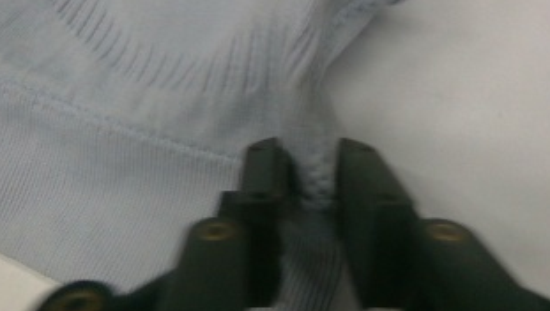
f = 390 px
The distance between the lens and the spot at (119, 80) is 5.9 inches.
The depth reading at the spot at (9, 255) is 4.6 inches.
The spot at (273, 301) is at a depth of 3.3 inches.
